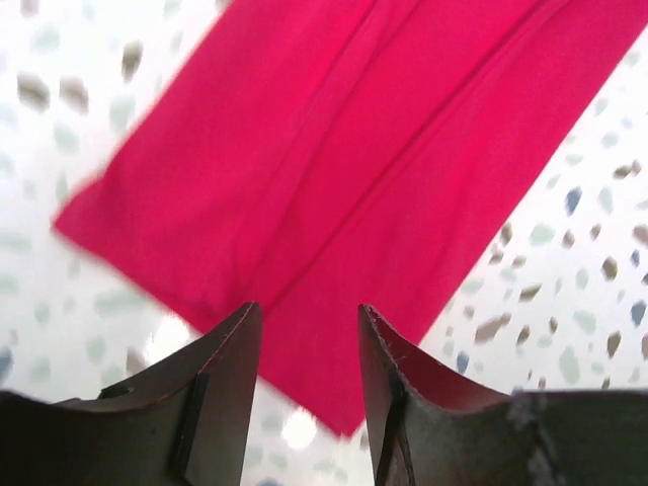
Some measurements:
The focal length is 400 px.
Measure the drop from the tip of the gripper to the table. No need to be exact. 0.11m
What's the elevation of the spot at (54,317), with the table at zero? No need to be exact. 0.00m
